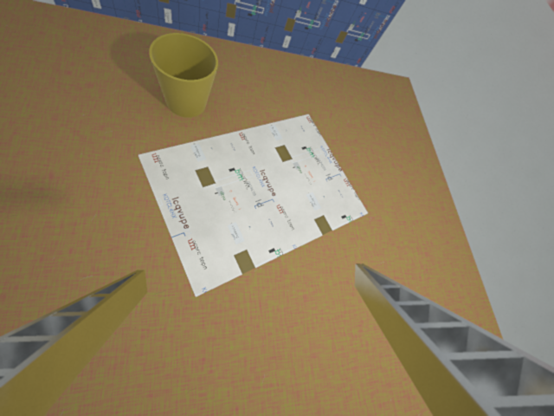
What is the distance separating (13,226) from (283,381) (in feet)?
1.170

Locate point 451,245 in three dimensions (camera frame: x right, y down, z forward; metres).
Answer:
(0.310, 0.067, 0.472)

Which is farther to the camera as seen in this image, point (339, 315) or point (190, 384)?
point (339, 315)

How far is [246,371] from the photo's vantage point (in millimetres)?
310

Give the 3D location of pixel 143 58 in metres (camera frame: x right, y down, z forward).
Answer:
(-0.218, -0.244, 0.432)

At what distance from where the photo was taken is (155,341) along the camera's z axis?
0.295 meters

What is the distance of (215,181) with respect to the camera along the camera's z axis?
38.8 cm

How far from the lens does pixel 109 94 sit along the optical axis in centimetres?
39.1

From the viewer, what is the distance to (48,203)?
0.316 m

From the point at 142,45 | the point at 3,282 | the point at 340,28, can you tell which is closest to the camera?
the point at 3,282

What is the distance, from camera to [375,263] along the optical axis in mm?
414

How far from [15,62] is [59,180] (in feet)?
0.644

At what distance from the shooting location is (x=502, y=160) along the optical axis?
6.474ft

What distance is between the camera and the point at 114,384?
10.71 inches

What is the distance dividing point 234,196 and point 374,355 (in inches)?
11.53

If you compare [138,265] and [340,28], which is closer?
[138,265]

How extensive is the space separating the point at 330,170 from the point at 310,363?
292 millimetres
